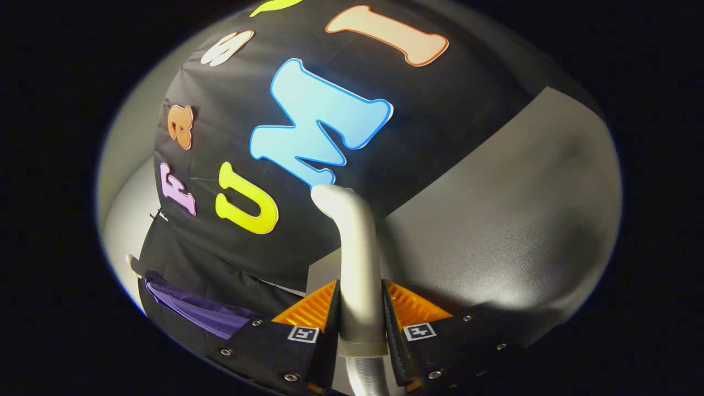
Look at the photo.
Between the point at [345, 232] and the cloth wall at [440, 110], the one lying at greater depth is the cloth wall at [440, 110].
From where the picture was taken, the steamer at [356, 258] is about 13.2 cm away.
The distance from the camera to the point at [493, 145] comes out to 12.5 cm.
Relative to the camera, the point at [341, 286] sits at a depth of 12.4 cm.
Of the point at [315, 297] and the point at [405, 236], nearest the camera position is the point at [315, 297].
The 3D distance between the point at [405, 236] and the steamer at [356, 258] comes to 6.8 cm.
Measured from the camera, the point at [482, 202] is 11.8 cm away.
